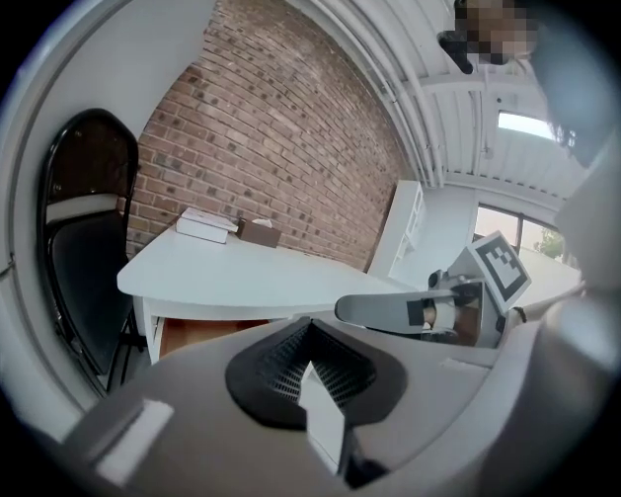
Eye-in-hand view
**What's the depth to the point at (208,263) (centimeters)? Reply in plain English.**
Close to 30.9 centimeters.

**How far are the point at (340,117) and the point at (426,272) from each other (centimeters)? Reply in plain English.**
About 270.3 centimeters.

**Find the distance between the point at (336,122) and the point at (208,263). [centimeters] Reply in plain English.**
approx 123.7 centimeters

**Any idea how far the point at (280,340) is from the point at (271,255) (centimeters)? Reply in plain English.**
Roughly 56.4 centimeters.

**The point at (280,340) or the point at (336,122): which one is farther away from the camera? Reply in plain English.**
The point at (336,122) lies farther out.

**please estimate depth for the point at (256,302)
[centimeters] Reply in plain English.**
It's 28.6 centimeters away.

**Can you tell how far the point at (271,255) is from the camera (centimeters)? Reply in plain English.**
It's about 61.8 centimeters away.

